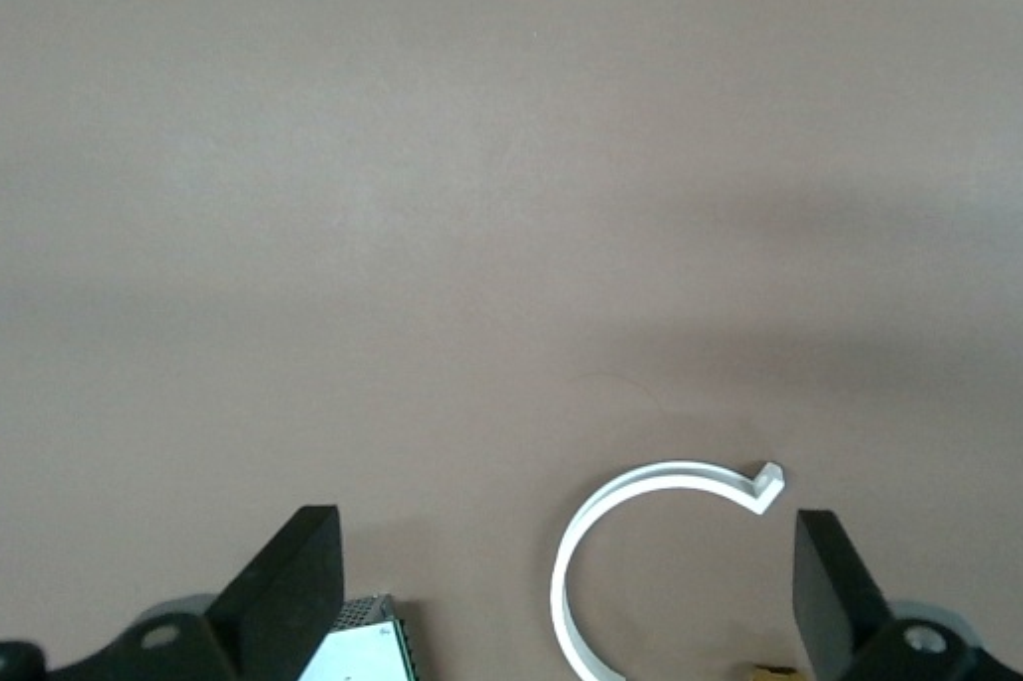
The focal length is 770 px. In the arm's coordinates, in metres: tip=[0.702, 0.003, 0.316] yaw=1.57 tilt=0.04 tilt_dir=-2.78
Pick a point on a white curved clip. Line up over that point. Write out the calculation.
White curved clip: pixel (674, 475)
Going straight down, the gripper lands at: (607, 333)
Gap right in the picture ≈ 0.039 m
Gap up in the picture ≈ -0.084 m
Picture right, in the arm's axes = (cos(yaw), sin(yaw)) = (cos(1.57), sin(1.57)) = (0.001, 1.000)
Picture up, in the arm's axes = (-sin(yaw), cos(yaw)) = (-1.000, 0.001)
Move = gap right * picture right + gap up * picture up = 0.039 * (0.001, 1.000) + (-0.084) * (-1.000, 0.001) = (0.084, 0.039) m
New position = tip + move = (0.702, 0.003) + (0.084, 0.039) = (0.786, 0.042) m
Distance to move = sqrt(0.084^2 + 0.039^2) = 0.093 m
Lined up already (within 0.02 m)? 0.093 >= 0.02, so no
